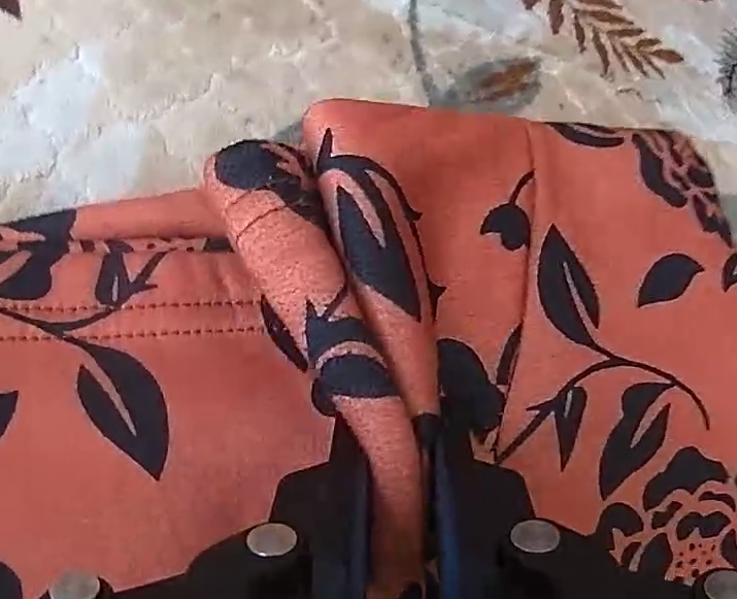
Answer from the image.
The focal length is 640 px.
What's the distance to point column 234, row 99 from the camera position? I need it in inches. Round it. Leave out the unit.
8

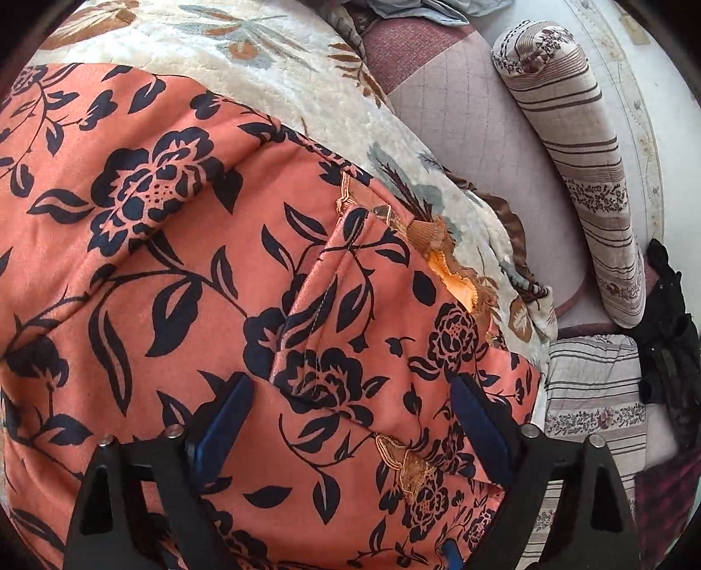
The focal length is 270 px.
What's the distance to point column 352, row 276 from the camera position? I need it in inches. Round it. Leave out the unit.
6

